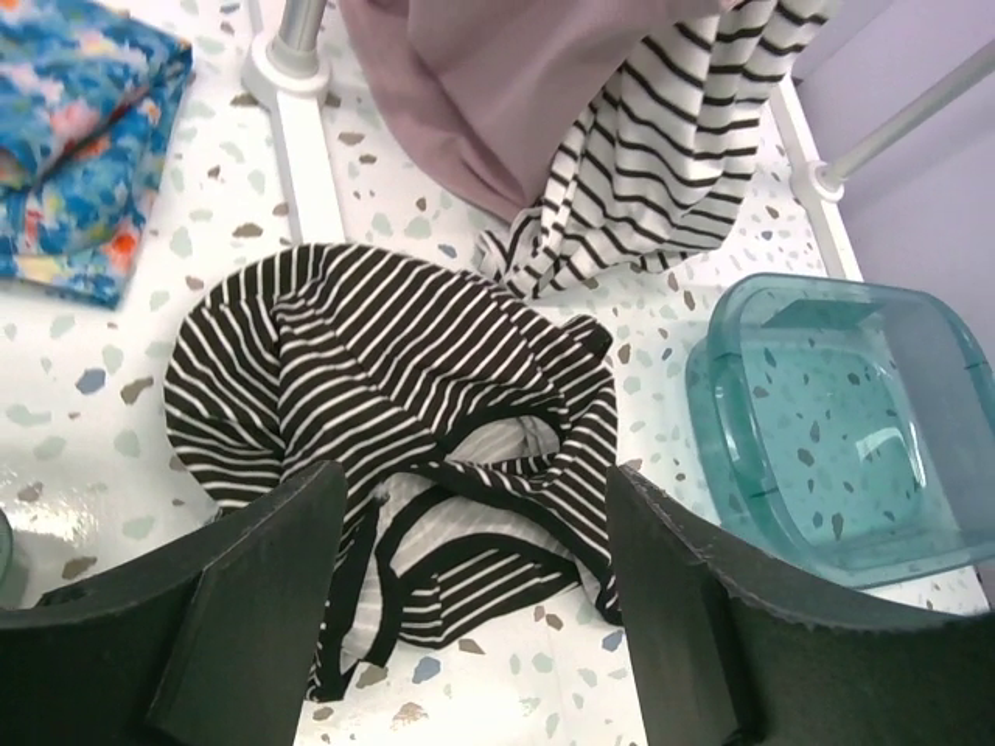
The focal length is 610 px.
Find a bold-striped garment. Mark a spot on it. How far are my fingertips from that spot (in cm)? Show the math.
Where the fingertips would meet: pixel (473, 478), depth ≈ 14.8 cm
Bold-striped garment: pixel (460, 407), depth ≈ 35.1 cm
Ahead = object depth - fingertip depth = 35.1 - 14.8 = 20.3 cm
Right of the fingertips ≈ -1.9 cm
Down from the fingertips ≈ -0.7 cm
Straight-line distance = √(ahead² + right² + down²) = √(20.3² + (-1.9)² + (-0.7)²) = 20.4 cm
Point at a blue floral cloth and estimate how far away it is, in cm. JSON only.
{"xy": [90, 78], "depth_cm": 33.6}
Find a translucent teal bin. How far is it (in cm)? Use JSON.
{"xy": [841, 397], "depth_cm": 62.0}
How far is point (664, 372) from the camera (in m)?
0.52
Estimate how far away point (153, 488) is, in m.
0.33
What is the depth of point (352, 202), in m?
0.44
